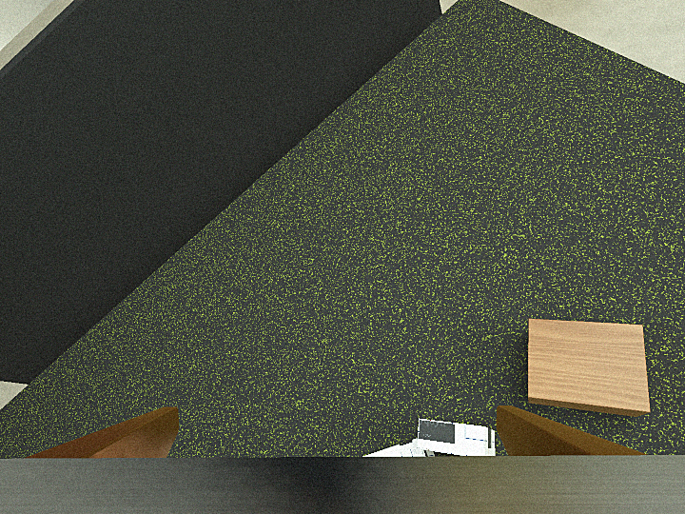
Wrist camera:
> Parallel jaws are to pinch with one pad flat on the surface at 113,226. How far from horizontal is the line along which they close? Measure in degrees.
0
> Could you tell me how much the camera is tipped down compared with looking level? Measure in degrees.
58
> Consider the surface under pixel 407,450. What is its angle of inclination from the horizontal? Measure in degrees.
0
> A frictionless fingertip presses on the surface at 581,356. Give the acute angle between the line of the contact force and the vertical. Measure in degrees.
0
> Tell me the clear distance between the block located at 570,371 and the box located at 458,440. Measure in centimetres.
3.7
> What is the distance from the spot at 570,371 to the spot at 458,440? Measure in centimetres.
10.1
